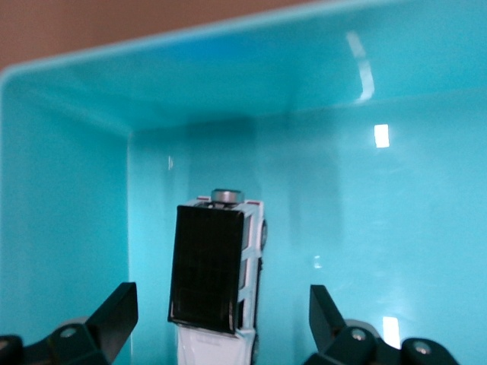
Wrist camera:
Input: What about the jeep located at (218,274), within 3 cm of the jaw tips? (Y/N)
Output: Y
